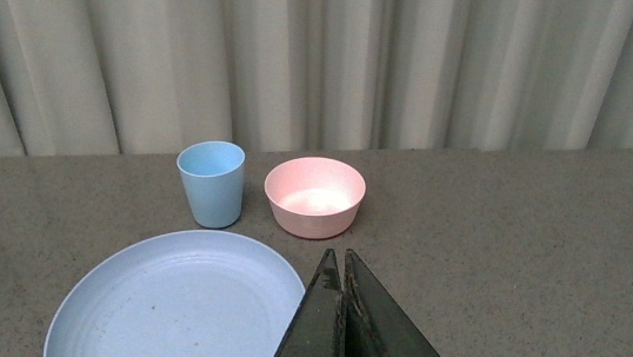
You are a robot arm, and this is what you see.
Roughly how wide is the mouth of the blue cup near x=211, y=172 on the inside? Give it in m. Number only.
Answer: 0.072
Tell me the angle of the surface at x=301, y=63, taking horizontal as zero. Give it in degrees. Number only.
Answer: 90
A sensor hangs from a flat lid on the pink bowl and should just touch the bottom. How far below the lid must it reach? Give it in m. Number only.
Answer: 0.042
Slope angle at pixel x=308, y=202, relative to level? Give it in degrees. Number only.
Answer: 13
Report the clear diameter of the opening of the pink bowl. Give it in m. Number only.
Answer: 0.114
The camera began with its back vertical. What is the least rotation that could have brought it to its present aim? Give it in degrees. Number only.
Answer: 33
